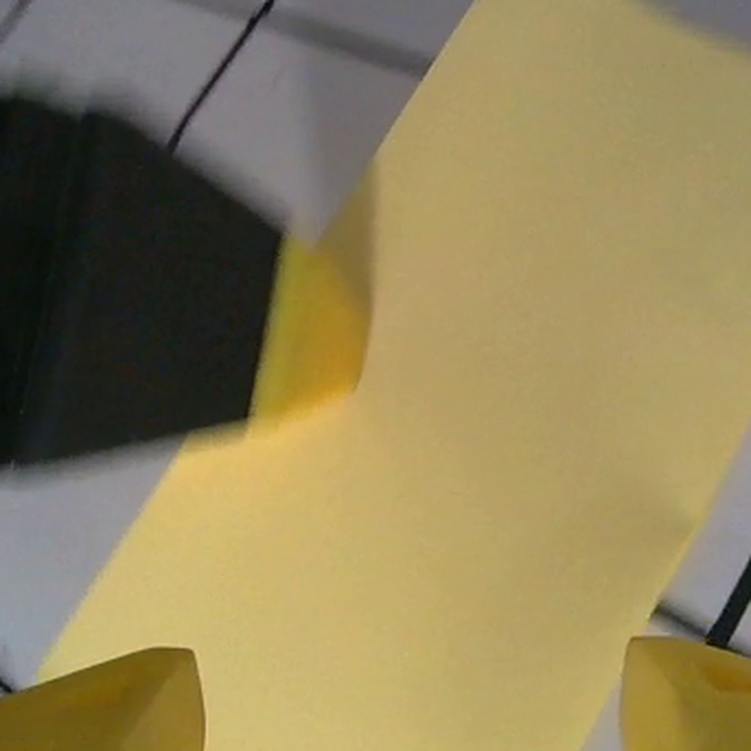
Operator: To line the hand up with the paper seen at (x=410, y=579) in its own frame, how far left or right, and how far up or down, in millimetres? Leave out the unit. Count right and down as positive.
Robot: (3, 57)
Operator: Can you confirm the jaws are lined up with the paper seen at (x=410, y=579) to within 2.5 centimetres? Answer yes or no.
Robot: No.
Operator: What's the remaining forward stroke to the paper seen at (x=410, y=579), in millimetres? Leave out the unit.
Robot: 86
